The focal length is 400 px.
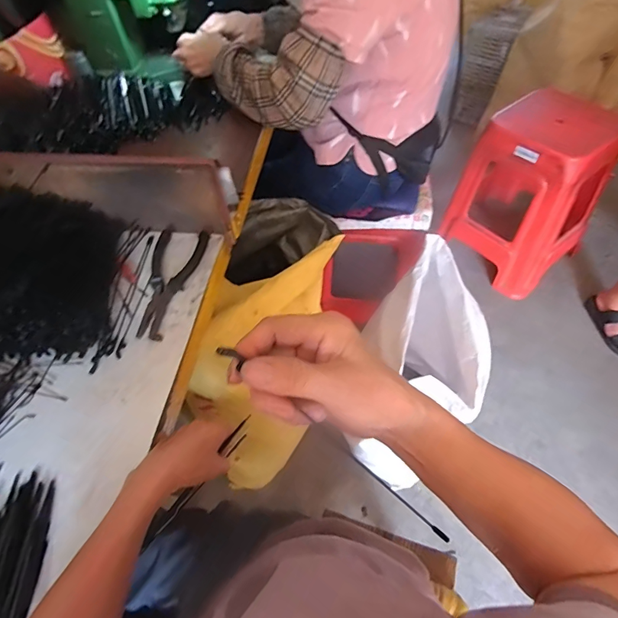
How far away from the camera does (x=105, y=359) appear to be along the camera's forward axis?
19.18 inches

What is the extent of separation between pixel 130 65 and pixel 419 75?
64.6 centimetres

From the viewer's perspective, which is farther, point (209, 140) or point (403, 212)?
point (403, 212)

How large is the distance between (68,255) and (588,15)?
1831 mm

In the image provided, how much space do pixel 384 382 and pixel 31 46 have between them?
1.042 meters

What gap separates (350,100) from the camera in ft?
2.596

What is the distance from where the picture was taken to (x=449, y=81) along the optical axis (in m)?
2.043

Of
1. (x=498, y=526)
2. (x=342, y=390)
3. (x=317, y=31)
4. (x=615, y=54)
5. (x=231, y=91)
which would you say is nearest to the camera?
(x=342, y=390)

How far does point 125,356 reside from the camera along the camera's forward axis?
490 millimetres

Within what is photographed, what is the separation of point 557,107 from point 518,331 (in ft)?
2.311

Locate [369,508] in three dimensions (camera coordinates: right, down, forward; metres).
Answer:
(0.159, 0.525, 1.049)

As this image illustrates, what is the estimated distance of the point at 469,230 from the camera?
1.397 meters

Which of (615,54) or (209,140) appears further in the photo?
(615,54)

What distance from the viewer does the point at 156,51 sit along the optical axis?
954 millimetres

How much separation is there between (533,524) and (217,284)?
17.68 inches

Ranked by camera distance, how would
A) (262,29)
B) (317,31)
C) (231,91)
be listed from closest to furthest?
(317,31), (231,91), (262,29)

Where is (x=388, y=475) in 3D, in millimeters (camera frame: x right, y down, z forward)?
(216, 456, 1095)

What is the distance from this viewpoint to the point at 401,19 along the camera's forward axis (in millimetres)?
658

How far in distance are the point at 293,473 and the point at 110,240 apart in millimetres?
821

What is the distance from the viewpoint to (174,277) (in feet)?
1.781

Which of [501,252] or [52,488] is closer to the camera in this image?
[52,488]

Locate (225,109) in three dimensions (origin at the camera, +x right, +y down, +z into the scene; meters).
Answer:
(-0.172, -0.410, 0.827)

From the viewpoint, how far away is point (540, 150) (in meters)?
1.168
